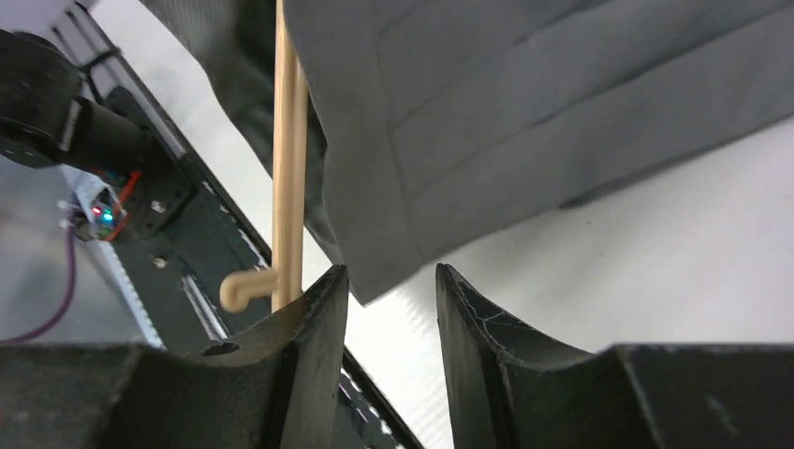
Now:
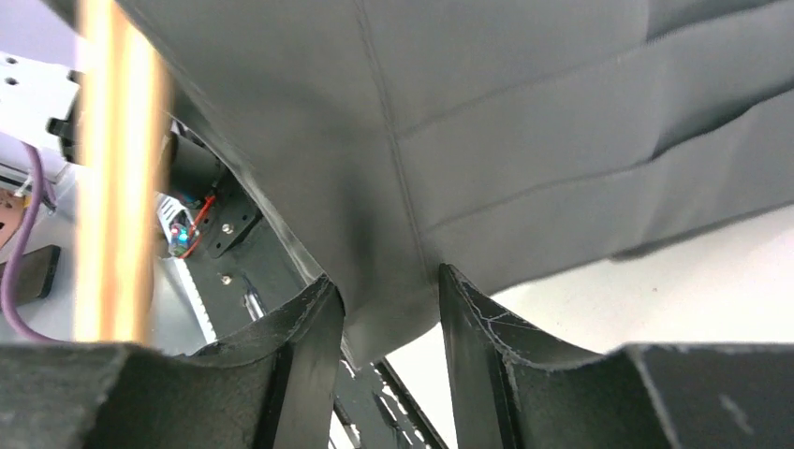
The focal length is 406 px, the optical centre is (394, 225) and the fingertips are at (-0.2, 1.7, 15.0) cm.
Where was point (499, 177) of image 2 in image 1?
[457, 146]
